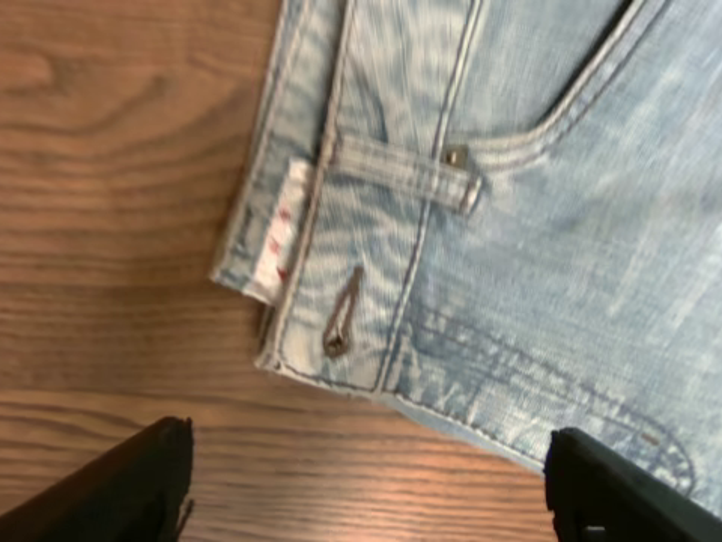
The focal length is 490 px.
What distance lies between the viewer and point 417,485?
0.204 metres

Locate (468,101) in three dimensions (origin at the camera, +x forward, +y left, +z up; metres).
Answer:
(0.158, -0.035, 0.055)

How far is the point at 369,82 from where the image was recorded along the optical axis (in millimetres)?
155

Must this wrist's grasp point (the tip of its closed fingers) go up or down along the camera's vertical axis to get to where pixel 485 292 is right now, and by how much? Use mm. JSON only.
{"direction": "up", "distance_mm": 26}

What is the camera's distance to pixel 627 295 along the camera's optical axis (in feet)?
0.566

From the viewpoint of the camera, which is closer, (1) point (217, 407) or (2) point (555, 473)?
(2) point (555, 473)

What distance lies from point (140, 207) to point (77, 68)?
0.054 metres

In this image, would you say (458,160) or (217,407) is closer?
(458,160)

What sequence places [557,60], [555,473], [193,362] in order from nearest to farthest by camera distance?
[555,473] < [557,60] < [193,362]

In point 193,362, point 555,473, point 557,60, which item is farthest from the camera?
point 193,362

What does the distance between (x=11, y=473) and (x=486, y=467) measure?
187mm

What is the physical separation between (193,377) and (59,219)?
76mm

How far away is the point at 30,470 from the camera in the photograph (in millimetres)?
187

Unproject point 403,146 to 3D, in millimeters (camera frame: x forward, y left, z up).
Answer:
(158, -14, 40)

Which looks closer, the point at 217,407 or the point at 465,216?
the point at 465,216

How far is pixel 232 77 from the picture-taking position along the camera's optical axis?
0.606 feet

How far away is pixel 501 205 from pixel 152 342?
138mm

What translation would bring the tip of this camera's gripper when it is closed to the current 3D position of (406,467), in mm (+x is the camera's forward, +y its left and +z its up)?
(108, -18, -48)

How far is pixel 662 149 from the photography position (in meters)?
0.163

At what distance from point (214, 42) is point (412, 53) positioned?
0.258ft

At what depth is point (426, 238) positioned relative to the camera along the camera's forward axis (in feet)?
0.536

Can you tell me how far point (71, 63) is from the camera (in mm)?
179

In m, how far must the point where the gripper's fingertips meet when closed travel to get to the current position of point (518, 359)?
0.092

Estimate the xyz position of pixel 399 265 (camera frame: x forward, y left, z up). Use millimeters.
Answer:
(163, -13, 2)

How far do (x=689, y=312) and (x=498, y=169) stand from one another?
0.299ft

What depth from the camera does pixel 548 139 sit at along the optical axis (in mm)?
160

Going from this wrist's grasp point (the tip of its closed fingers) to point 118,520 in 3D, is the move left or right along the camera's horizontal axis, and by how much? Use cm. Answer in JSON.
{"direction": "left", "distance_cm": 3.7}
